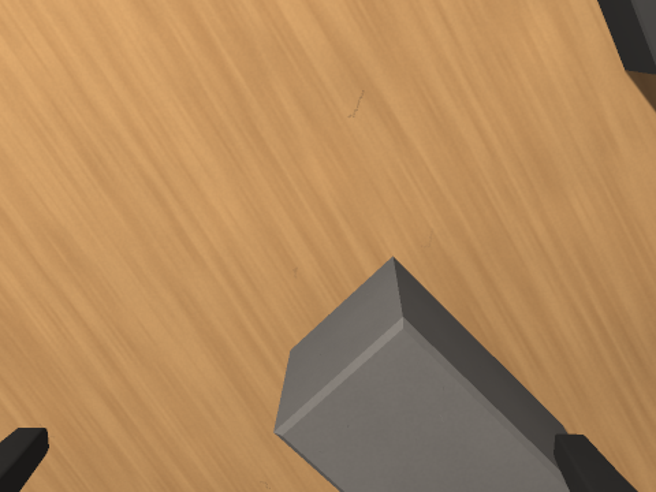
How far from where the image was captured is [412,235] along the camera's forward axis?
7.93 inches

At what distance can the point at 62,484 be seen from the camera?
0.227 m

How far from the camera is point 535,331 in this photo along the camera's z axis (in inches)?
8.18

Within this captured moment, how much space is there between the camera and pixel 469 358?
0.180 metres

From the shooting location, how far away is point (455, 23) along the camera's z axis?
186 mm

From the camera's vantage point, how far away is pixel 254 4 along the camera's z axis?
18.6cm

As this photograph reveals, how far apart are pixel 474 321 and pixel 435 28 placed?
0.080m

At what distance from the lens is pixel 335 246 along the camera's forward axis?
203 millimetres

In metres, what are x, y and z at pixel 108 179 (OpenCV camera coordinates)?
(-0.058, -0.018, 0.200)

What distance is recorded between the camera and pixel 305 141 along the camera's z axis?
0.195 metres

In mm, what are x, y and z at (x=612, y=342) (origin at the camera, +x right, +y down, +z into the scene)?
(80, 27, 208)

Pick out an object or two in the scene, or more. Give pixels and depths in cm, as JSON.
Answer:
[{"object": "block", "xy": [412, 401], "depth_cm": 16.3}]

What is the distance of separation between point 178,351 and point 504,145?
106 mm

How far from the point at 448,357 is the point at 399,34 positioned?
81 mm
